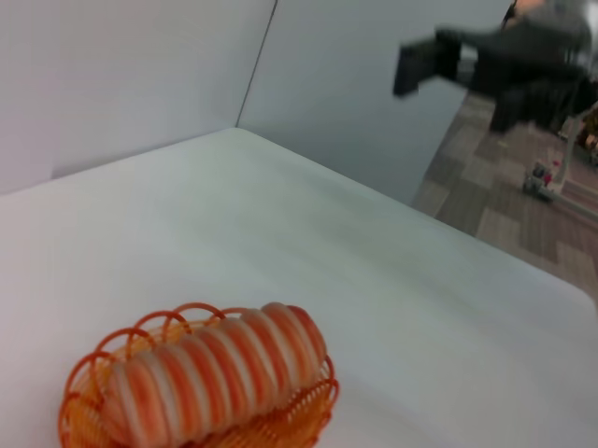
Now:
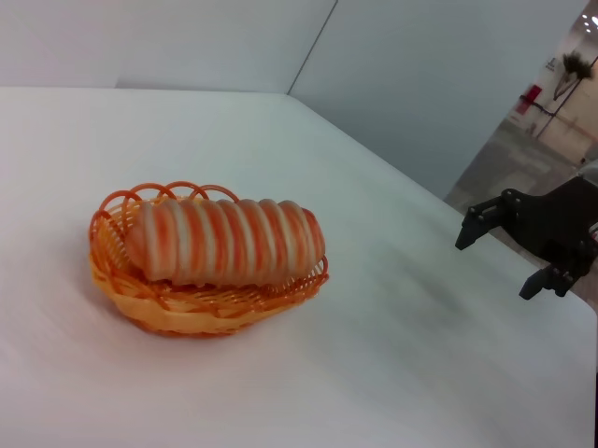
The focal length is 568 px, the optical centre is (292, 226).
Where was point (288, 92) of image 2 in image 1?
[236, 124]
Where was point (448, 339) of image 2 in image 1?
[469, 390]
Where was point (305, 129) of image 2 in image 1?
[263, 164]
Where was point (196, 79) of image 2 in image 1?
[138, 142]
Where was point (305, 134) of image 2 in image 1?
[265, 171]
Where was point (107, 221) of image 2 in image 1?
[77, 401]
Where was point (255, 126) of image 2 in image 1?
[212, 178]
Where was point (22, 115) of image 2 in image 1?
out of view
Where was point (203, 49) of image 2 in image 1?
[139, 111]
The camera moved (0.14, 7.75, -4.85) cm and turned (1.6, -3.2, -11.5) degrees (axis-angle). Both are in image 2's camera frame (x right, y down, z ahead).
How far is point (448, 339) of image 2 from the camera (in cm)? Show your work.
In image 1: (469, 390)
Lens distortion: small
Without the rotation = (469, 390) rotated by (-1.6, 3.2, 11.5) degrees = (467, 447)
Shift in y = 447 − 339 = 108 px
Pixels from centre = 447 − 226 = 221 px
Depth = (focal length × move down − pixels from centre × move ahead) ÷ shift = (568 × 7.75 − 221 × (-4.85)) ÷ 108 = (4402 − (-1071.85)) ÷ 108 = 5473.85 ÷ 108 = 50.7 cm
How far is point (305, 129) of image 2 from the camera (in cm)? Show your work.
In image 1: (263, 164)
Lens distortion: small
Without the rotation = (263, 164) rotated by (-1.6, 3.2, 11.5) degrees = (306, 179)
Shift in y = 179 − 129 = 50 px
Pixels from centre = 179 − 226 = -47 px
Depth = (focal length × move down − pixels from centre × move ahead) ÷ shift = (568 × 7.75 − (-47) × (-4.85)) ÷ 50 = (4402 − 227.95) ÷ 50 = 4174.05 ÷ 50 = 83.5 cm
